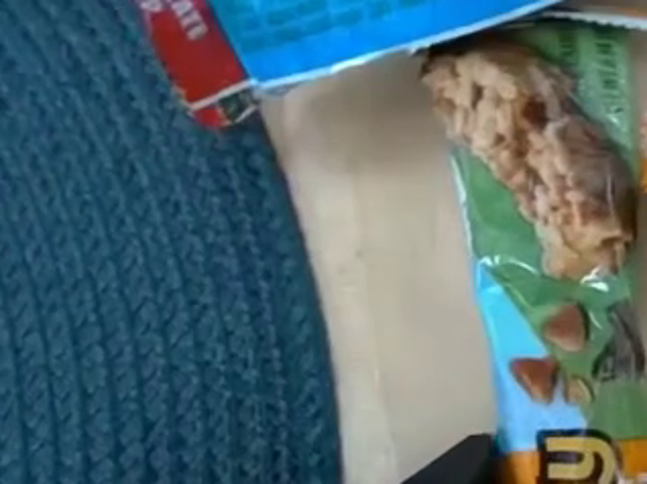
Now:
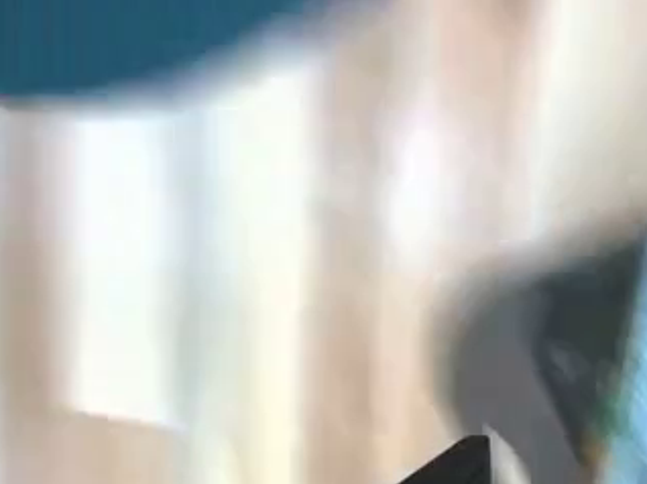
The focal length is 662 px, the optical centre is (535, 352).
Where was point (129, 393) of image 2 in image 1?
out of view
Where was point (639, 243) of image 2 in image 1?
out of view
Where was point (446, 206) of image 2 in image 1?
out of view
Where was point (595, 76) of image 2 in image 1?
out of view
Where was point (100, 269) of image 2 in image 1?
out of view
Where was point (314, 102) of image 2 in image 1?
out of view
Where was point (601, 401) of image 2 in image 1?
out of view
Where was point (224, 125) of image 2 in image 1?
out of view
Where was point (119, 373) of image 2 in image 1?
out of view
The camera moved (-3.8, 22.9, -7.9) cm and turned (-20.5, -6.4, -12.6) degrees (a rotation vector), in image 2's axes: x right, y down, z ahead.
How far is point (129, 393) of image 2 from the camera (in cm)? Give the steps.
In image 1: out of view, so can't triangulate
Depth by eye ≈ 26.2 cm
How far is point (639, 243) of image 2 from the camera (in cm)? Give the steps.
In image 1: out of view, so can't triangulate
Depth by eye ≈ 23.0 cm
